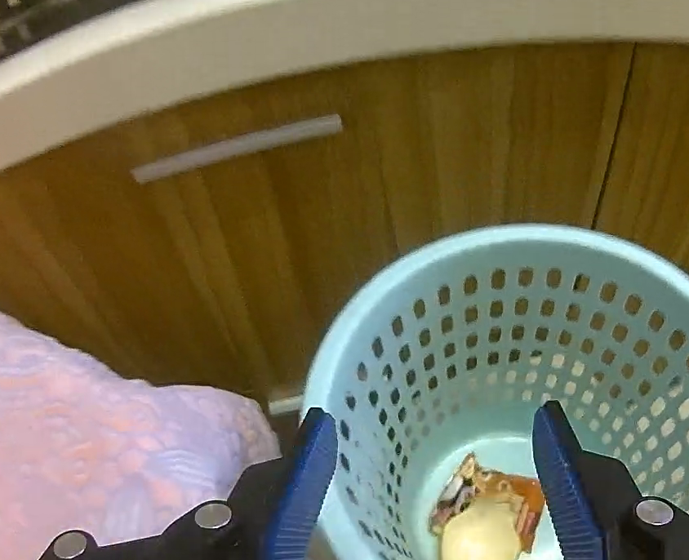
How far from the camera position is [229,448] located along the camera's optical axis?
252 millimetres

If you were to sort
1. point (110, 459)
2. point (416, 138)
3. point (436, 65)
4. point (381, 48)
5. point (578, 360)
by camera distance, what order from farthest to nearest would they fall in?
point (578, 360) → point (416, 138) → point (436, 65) → point (381, 48) → point (110, 459)

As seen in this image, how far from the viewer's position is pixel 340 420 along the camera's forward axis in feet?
0.925

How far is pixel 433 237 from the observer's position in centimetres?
42.2

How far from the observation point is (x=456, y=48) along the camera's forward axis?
29.4cm

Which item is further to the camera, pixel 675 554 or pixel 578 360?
pixel 578 360

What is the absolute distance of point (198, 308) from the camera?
435 mm

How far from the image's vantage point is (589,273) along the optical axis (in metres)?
0.325

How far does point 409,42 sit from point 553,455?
10.09 inches

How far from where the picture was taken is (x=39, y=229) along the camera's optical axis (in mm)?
338

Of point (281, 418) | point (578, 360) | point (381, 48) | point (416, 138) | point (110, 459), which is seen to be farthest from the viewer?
point (281, 418)

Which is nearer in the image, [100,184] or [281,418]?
[100,184]

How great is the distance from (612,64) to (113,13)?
0.363 m

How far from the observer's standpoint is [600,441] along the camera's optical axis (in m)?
0.399

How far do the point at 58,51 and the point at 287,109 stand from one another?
0.535ft

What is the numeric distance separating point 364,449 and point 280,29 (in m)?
0.263

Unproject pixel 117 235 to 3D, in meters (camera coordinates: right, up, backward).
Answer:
(-0.176, 0.034, -0.359)

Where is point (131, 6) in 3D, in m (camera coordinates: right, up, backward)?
(-0.155, 0.185, -0.289)

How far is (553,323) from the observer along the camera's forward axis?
0.368 metres

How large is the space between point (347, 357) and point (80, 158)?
0.225 metres

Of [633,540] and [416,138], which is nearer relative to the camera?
[633,540]

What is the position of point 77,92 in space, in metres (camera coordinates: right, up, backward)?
(-0.167, 0.112, -0.261)

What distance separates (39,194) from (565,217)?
1.455 ft
